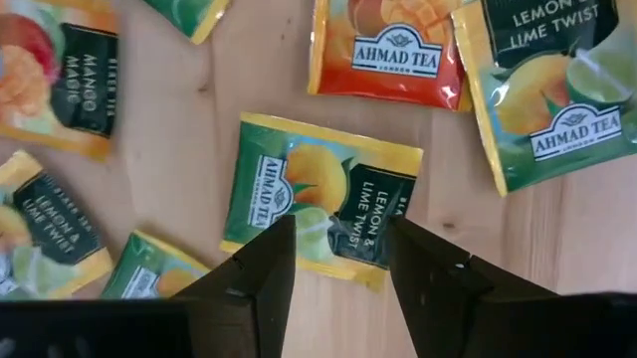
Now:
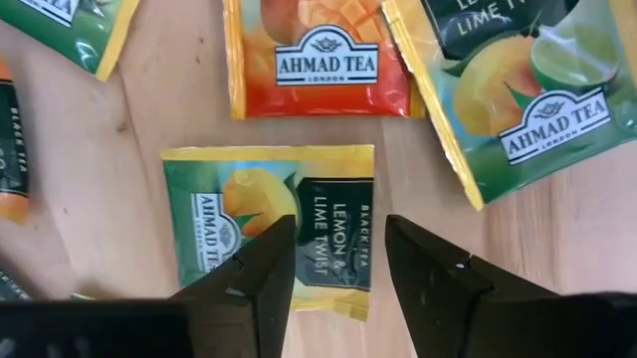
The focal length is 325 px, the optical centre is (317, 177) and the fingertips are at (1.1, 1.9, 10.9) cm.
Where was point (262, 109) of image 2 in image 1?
[333, 88]
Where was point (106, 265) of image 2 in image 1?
[164, 210]
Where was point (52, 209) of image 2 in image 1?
[126, 153]
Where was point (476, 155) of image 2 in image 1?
[507, 149]
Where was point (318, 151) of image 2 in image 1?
[375, 144]
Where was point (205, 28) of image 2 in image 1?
[294, 11]
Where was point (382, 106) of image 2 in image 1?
[436, 99]
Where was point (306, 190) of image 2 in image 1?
[358, 174]
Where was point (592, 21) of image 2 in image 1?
[618, 50]
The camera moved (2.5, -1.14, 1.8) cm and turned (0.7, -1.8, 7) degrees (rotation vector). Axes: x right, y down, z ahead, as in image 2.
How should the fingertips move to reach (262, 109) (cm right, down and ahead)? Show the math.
Match in image 1: (333, 88)
Lens distortion: small
With the camera's turn undone = (333, 88) rotated by (-0.7, 1.8, -7) degrees = (332, 90)
Disparity in x = 332 - 262 = 70 px
Pixels from centre = 332 - 317 = 15 px
Depth = (focal length × move right - pixels from centre × move ahead) / disparity = (325 × 2.5 - 15 × 1.8) / 70 = (812.5 - 27) / 70 = 785.5 / 70 = 11.2 cm
Right of the camera = (x - centre x) × depth / focal length = (262 - 317) × 11.2 / 325 = -1.9 cm
Down from the camera = (y - centre y) × depth / focal length = (109 - 177) × 11.2 / 325 = -2.3 cm
Offset = (right, down, depth) - fingertips = (-1.9, -2.3, 11.2) - (1.1, 1.9, 10.9) = (-3.0, -4.2, 0.3) cm
Would closing now pinch that exact spot? no
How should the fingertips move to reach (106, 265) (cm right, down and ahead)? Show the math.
Match in image 1: (164, 210)
Lens distortion: small
With the camera's turn undone = (164, 210) rotated by (-0.7, 1.8, -7) degrees = (181, 231)
Disparity in x = 181 - 106 = 75 px
Pixels from centre = 181 - 317 = -136 px
Depth = (focal length × move right - pixels from centre × move ahead) / disparity = (325 × 2.5 - (-136) × 1.8) / 75 = (812.5 - (-244.8)) / 75 = 1057.3 / 75 = 14.1 cm
Right of the camera = (x - centre x) × depth / focal length = (106 - 317) × 14.1 / 325 = -9.2 cm
Down from the camera = (y - centre y) × depth / focal length = (265 - 177) × 14.1 / 325 = 3.8 cm
Offset = (right, down, depth) - fingertips = (-9.2, 3.8, 14.1) - (1.1, 1.9, 10.9) = (-10.3, 1.9, 3.2) cm
Would closing now pinch that exact spot? no
